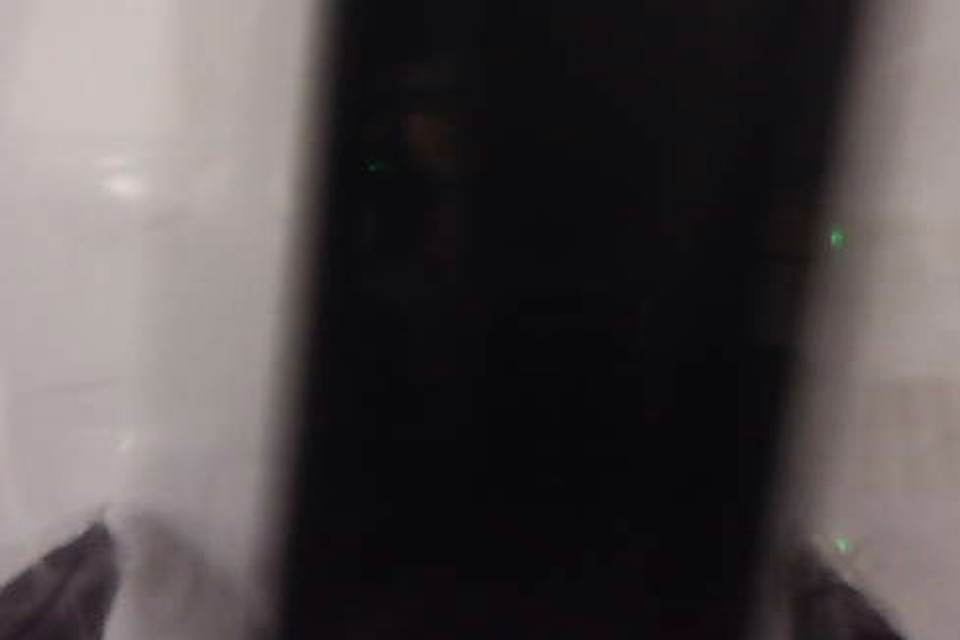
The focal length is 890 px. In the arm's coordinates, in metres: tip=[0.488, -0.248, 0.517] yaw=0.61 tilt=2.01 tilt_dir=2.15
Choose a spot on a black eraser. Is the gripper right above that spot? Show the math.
Black eraser: pixel (578, 224)
Where the gripper would land: (447, 563)
Offset right in the image ≈ 0.015 m
Offset up in the image ≈ 0.008 m
Image right, in the arm's axes = (cos(yaw), sin(yaw)) = (cos(0.61), sin(0.61)) = (0.820, 0.573)
Image up, in the arm's axes = (-sin(yaw), cos(yaw)) = (-0.573, 0.820)
Move = offset right * image right + offset up * image up = 0.015 * (0.820, 0.573) + 0.008 * (-0.573, 0.820) = (0.008, 0.015) m
New position = tip + move = (0.488, -0.248) + (0.008, 0.015) = (0.496, -0.233) m
Distance to move = sqrt(0.008^2 + 0.015^2) = 0.017 m
Lined up (within 0.02 m)? 0.017 < 0.02, so yes
